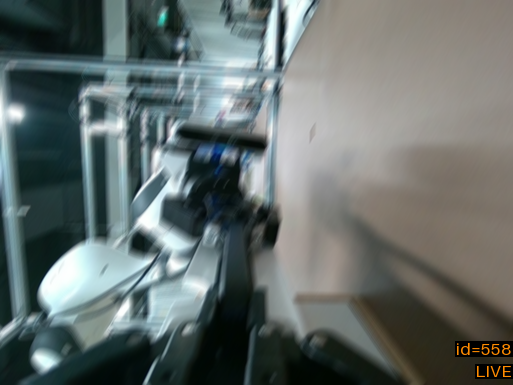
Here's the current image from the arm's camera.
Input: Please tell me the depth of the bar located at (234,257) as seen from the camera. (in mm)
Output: 177 millimeters
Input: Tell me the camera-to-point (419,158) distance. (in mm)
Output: 268 millimeters
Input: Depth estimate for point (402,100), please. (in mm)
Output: 303 millimeters
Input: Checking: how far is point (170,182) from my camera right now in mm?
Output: 363 millimeters
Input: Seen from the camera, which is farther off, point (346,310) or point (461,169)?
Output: Point (346,310)
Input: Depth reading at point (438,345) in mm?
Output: 233 millimeters
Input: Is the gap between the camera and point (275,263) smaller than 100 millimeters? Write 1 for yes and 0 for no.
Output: 0
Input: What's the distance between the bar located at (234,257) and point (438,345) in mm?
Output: 178 millimeters
